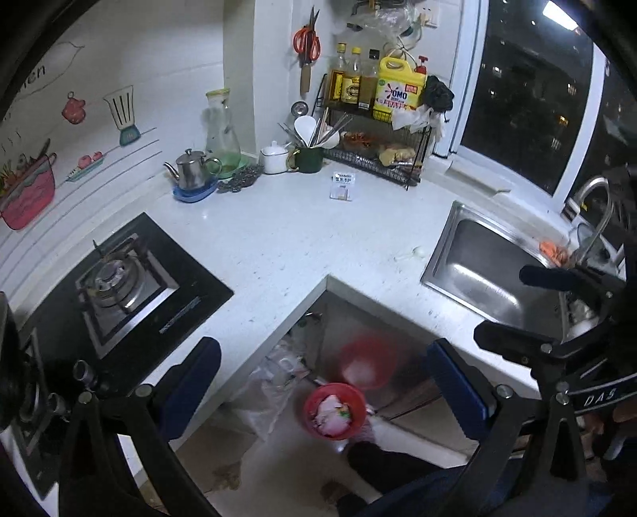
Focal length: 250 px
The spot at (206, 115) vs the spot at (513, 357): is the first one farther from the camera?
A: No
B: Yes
B
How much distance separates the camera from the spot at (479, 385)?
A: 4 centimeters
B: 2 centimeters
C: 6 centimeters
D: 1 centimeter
C
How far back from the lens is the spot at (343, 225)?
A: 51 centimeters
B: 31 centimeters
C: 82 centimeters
A
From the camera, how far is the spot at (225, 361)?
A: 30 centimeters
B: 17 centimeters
A
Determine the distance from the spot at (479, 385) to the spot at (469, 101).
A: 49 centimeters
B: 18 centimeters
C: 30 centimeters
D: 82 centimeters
D
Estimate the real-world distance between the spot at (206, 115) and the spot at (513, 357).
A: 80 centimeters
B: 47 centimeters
A
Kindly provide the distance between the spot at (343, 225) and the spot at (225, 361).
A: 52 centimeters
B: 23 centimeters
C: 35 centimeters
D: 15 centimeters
C
